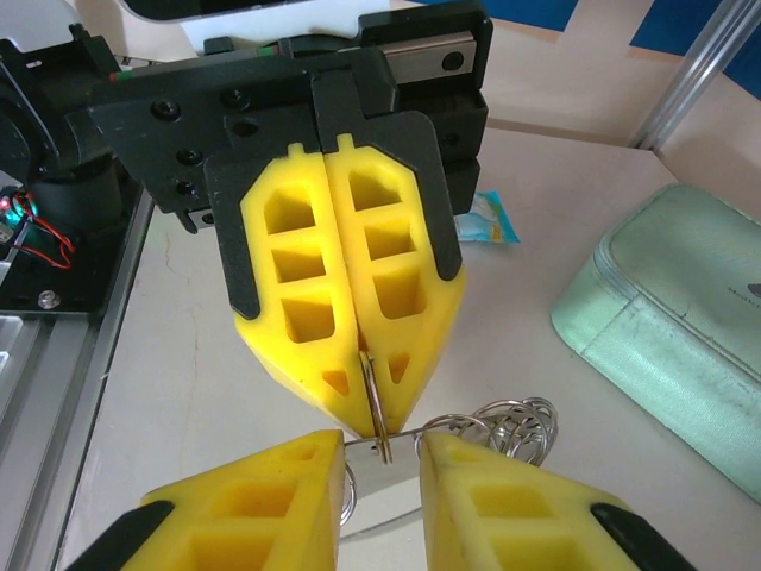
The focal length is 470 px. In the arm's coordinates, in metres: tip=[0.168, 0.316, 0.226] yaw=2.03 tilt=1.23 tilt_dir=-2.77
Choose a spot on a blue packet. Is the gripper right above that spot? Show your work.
Blue packet: at (484, 225)
Going straight down, the gripper lands at: (384, 452)
Error right in the picture ≈ 0.154 m
Error up in the picture ≈ 0.337 m
Picture right, in the arm's axes = (cos(yaw), sin(yaw)) = (cos(2.03), sin(2.03)) = (-0.443, 0.896)
Picture up, in the arm's axes = (-sin(yaw), cos(yaw)) = (-0.896, -0.443)
Move = error right × picture right + error up × picture up = 0.154 × (-0.443, 0.896) + 0.337 × (-0.896, -0.443) = (-0.370, -0.011) m
Goal = tip + move = (0.168, 0.316) + (-0.370, -0.011) = (-0.202, 0.305) m
Distance to move = √((-0.370)² + (-0.011)²) = 0.370 m
Lined up (within 0.02 m)? 0.370 ≥ 0.02, so no
